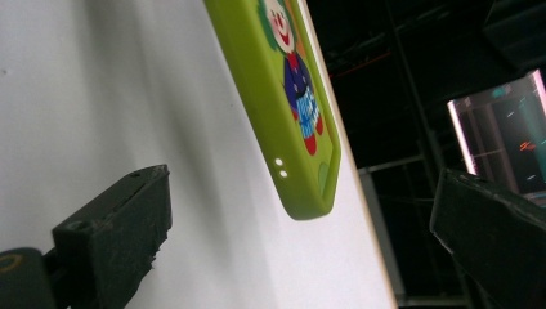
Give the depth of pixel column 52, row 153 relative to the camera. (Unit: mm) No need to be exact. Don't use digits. One hundred six millimetres.
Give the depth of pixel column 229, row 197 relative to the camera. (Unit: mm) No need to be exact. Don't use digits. One hundred eighty-one millimetres.
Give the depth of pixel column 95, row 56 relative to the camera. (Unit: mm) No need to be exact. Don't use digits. One hundred thirty-one millimetres.
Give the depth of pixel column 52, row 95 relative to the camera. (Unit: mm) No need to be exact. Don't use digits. One hundred eleven millimetres.
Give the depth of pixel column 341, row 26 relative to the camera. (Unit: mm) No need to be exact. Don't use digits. One thousand two hundred eighty-five millimetres.
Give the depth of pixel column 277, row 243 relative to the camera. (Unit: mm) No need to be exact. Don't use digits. Two hundred ten millimetres.
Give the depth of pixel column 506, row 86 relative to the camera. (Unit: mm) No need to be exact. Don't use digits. One thousand seventeen millimetres.
